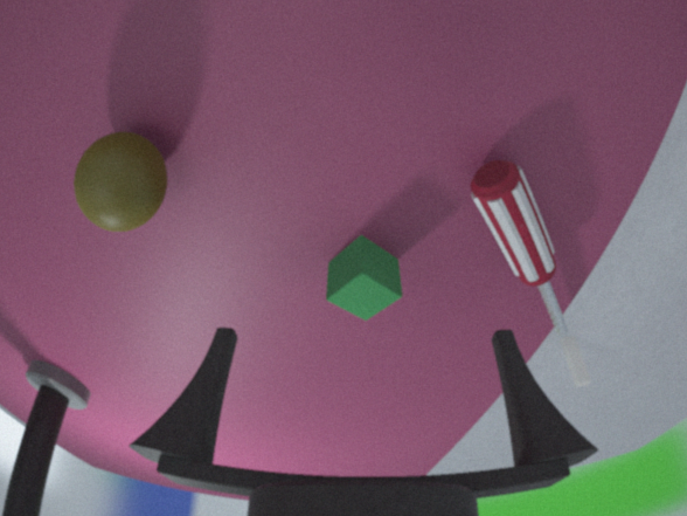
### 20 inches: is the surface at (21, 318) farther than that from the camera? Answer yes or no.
no

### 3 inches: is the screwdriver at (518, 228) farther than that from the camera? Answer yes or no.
yes

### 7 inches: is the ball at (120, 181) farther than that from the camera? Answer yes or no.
no

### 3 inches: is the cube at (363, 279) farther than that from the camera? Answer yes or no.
yes

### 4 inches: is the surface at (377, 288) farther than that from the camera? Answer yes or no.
yes

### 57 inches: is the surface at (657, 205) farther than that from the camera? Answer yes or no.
no

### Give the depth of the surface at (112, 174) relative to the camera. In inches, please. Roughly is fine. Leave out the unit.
5

